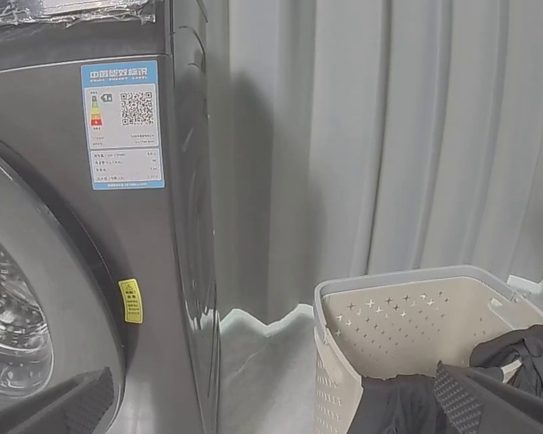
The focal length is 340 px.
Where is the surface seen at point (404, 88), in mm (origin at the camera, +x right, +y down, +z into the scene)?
(355, -340, 844)

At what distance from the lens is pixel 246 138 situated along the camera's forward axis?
843mm

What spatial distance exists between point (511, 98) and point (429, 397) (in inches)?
37.31

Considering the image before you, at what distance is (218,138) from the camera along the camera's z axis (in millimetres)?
831

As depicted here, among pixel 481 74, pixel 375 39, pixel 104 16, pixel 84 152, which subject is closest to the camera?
pixel 104 16

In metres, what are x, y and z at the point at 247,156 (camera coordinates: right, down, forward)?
(-0.061, -0.152, 0.860)

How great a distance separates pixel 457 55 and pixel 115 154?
0.959m

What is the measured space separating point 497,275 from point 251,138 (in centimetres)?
96.0

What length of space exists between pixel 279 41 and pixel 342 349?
68.1cm

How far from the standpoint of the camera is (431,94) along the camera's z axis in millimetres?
810

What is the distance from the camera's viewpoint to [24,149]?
0.876ft

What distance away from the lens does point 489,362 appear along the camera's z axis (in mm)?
475

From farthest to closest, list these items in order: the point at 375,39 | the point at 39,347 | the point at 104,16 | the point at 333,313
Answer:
the point at 375,39
the point at 333,313
the point at 39,347
the point at 104,16

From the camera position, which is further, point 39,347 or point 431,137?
point 431,137

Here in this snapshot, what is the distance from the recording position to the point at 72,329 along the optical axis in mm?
300

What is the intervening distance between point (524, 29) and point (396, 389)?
1.070m

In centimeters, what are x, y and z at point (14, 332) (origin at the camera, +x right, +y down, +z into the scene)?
(-37.8, 17.5, 42.2)

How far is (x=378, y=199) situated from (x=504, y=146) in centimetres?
45.8

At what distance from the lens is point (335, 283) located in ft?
2.015

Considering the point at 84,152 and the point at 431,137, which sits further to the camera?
the point at 431,137

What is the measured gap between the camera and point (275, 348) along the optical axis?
3.066 feet

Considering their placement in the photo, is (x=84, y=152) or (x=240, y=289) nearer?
(x=84, y=152)

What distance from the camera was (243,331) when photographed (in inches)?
39.14
